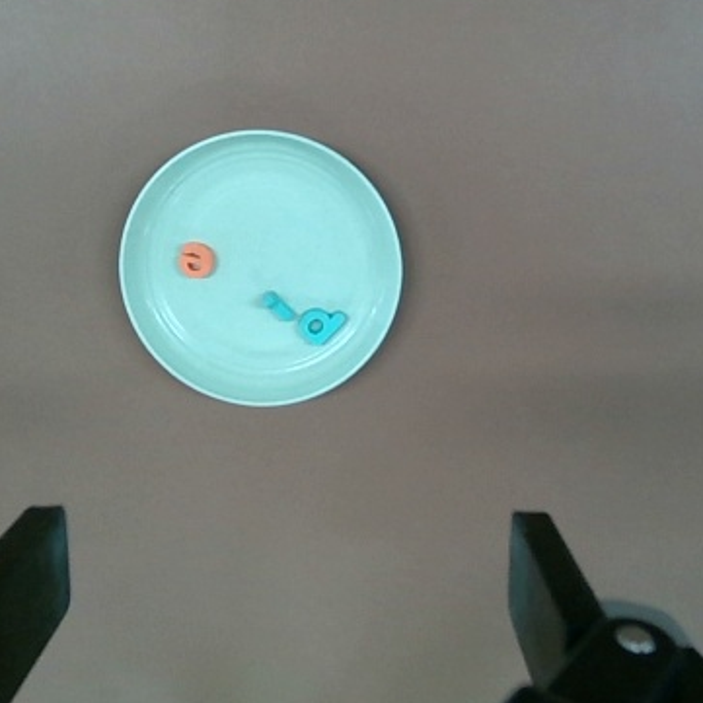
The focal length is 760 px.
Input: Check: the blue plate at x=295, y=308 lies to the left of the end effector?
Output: yes
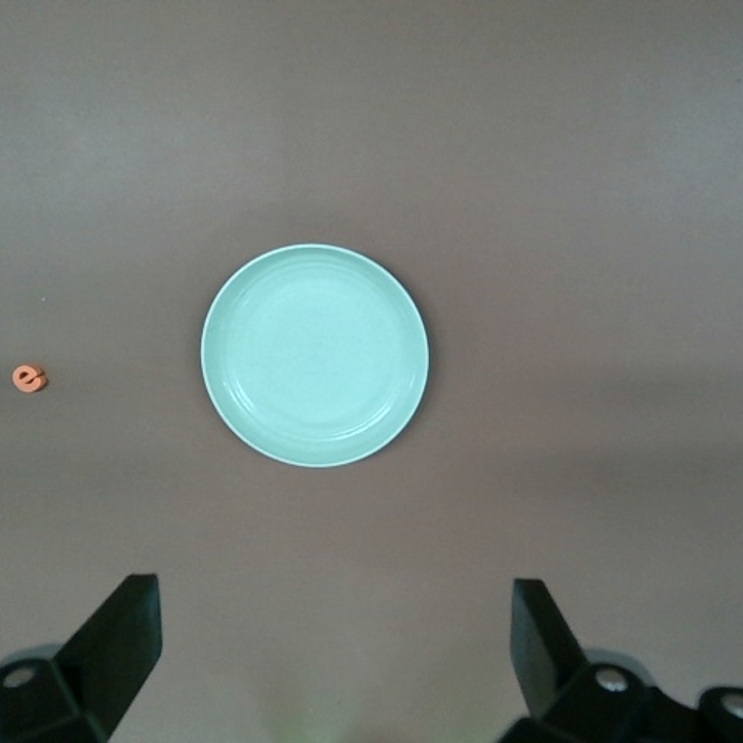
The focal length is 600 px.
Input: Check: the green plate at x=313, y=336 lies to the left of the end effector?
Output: yes
